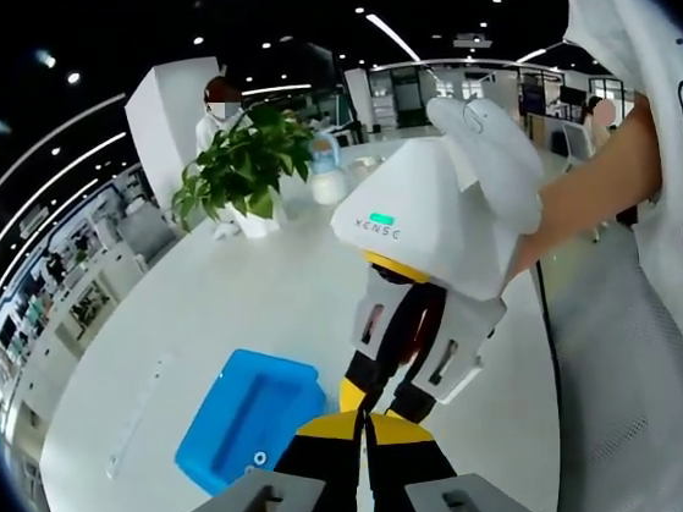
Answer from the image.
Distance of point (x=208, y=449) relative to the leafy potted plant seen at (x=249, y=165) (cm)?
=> 50.2
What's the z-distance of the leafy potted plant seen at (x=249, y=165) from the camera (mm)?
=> 503
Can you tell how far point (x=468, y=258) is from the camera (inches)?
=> 3.9
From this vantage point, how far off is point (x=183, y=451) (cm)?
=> 18.2
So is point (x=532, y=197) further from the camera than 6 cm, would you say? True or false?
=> true
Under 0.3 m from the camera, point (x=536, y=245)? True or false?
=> true
